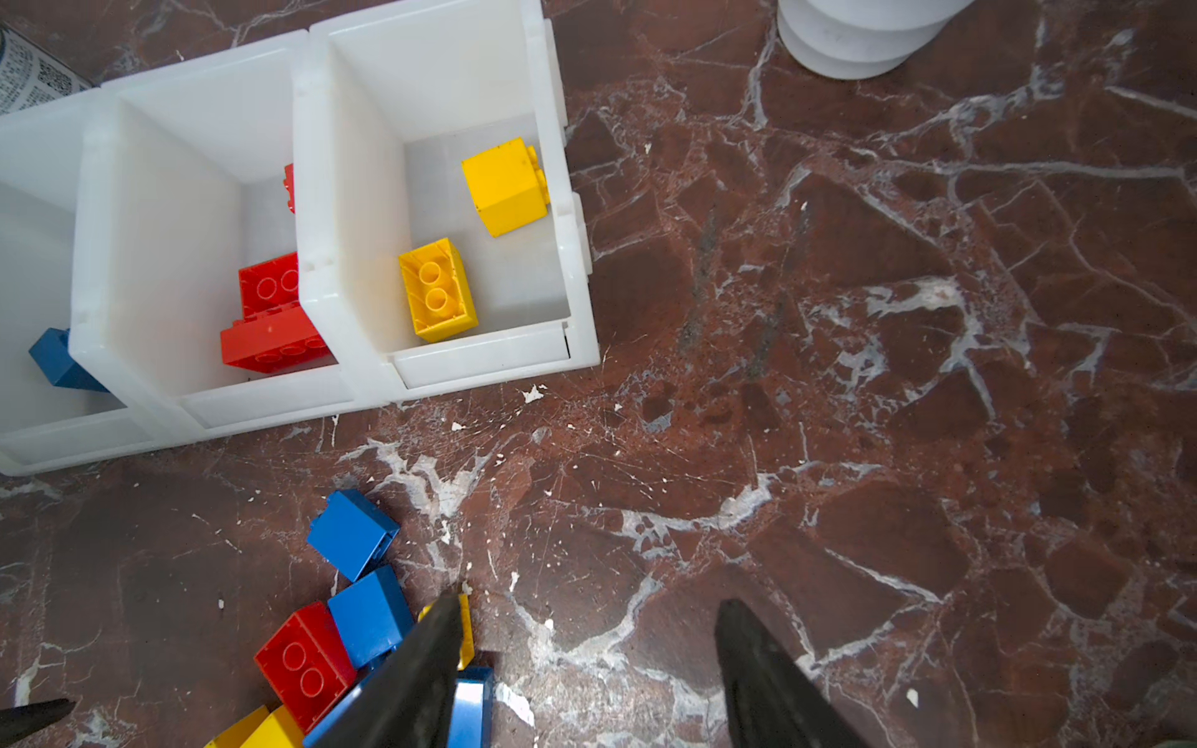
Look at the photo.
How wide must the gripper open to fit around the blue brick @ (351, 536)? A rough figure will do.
4 cm
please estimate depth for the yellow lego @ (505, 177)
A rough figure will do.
24 cm
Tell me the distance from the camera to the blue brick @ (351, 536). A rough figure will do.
24 cm
